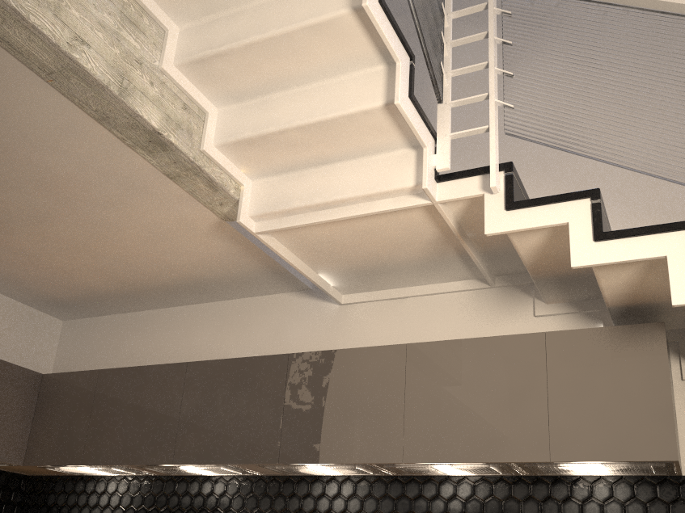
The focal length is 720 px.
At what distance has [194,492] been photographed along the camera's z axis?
147 inches

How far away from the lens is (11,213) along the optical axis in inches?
131

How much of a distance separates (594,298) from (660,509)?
3.05 ft

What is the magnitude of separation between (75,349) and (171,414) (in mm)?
1333

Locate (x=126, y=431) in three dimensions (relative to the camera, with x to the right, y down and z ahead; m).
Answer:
(-1.12, 0.91, 3.65)

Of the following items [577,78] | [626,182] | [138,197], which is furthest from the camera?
[626,182]

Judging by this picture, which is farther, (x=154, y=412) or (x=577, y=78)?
(x=154, y=412)

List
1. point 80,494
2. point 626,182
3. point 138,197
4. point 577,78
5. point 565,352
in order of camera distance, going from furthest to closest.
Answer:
point 80,494
point 626,182
point 138,197
point 565,352
point 577,78

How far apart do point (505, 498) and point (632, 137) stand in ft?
5.17

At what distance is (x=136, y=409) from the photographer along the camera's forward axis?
368 centimetres

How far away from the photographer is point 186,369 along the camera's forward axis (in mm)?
3645

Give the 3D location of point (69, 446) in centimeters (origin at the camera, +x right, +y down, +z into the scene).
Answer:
(-147, 102, 378)

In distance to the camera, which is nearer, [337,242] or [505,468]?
[505,468]

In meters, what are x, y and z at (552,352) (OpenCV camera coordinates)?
(0.84, 0.39, 2.86)

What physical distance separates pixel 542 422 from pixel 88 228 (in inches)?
88.2

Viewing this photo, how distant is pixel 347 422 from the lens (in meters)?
3.12

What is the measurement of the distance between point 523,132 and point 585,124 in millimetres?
214

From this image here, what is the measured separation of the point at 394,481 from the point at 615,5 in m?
2.18

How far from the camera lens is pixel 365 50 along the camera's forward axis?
102 inches

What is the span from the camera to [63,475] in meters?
4.17

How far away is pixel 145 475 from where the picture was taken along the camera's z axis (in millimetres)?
3905

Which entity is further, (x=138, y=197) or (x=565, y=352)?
(x=138, y=197)

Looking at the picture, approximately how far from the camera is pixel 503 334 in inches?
132
